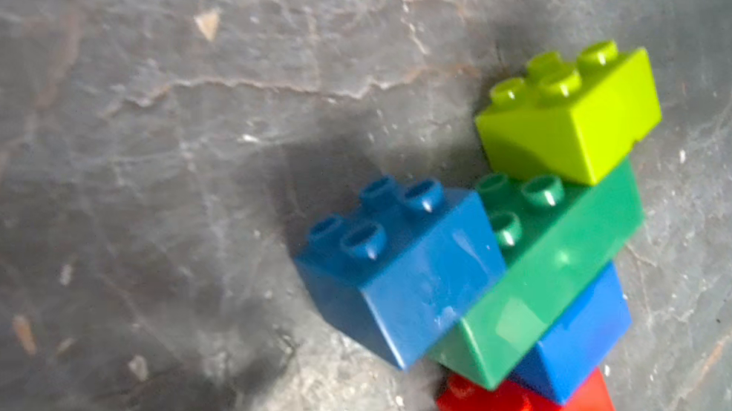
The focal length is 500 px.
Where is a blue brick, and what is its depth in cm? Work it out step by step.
Position in the image: (592, 326)
Opposite edges: (534, 391), (622, 291)
Span in the image = √((622 - 534)² + (391 - 291)²) = 133 px
Real span ≈ 3.5 cm
Distance = focal length × real span / span in the image = 500 × 3.5 / 133 = 13.2 cm
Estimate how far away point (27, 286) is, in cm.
9.1
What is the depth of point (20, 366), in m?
0.092
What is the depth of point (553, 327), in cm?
11.9
